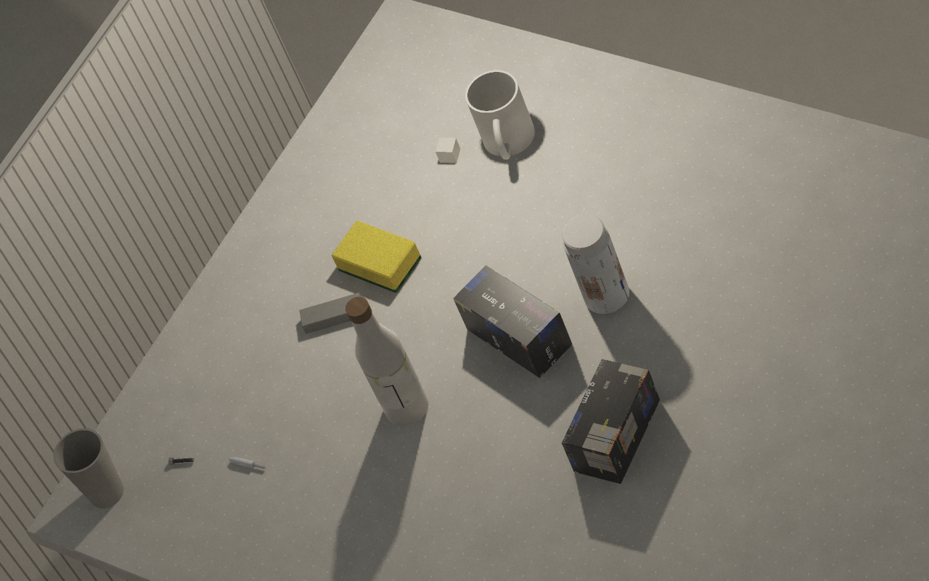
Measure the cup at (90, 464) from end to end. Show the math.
True span: about 11.3 cm
Edges: (64, 436), (121, 496)
Span in the image = sqrt((121 - 64)^2 + (496 - 436)^2) = 83 px
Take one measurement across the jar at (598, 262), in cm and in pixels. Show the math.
True span: about 5.9 cm
Edges: (573, 272), (616, 256)
Span in the image = sqrt((616 - 573)^2 + (272 - 256)^2) = 46 px
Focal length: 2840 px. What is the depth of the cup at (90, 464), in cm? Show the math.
Depth = focal length * true span / span in the image = 2840 * 11.3 / 83 = 386.7 cm
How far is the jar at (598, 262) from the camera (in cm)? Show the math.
Depth = focal length * true span / span in the image = 2840 * 5.9 / 46 = 364.3 cm
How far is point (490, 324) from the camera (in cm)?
368.7
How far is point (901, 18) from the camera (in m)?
4.93
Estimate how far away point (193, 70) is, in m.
4.31
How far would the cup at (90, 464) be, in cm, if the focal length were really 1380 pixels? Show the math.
Depth = focal length * true span / span in the image = 1380 * 11.3 / 83 = 187.9 cm
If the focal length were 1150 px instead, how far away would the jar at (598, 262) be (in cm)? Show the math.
Depth = focal length * true span / span in the image = 1150 * 5.9 / 46 = 147.5 cm
